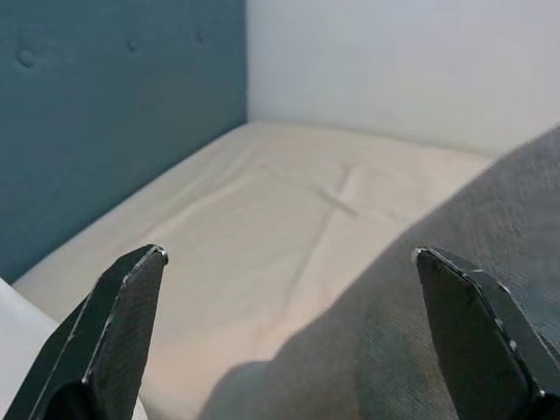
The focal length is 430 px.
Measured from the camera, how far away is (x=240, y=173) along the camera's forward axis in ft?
2.853

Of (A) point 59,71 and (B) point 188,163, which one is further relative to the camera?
(B) point 188,163

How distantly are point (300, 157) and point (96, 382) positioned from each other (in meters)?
0.868

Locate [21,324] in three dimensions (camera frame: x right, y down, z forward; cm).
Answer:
(-29.8, 13.2, 47.4)

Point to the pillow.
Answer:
(396,372)

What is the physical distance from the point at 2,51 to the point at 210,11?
0.478 m

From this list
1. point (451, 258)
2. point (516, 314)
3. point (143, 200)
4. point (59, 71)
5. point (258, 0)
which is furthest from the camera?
point (258, 0)

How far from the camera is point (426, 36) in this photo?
90.4 centimetres

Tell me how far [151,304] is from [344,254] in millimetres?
561

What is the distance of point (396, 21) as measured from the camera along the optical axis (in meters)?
0.911

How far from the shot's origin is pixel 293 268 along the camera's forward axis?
62.0 centimetres

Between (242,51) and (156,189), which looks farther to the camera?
(242,51)

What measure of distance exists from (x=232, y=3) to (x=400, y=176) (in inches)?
21.56

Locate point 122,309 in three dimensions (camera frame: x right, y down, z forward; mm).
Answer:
(-30, 19, 78)

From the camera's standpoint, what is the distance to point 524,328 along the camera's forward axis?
0.252 ft

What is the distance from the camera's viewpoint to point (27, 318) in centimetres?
48.0

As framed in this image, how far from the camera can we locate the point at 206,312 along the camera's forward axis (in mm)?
538

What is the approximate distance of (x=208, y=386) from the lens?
1.455 ft
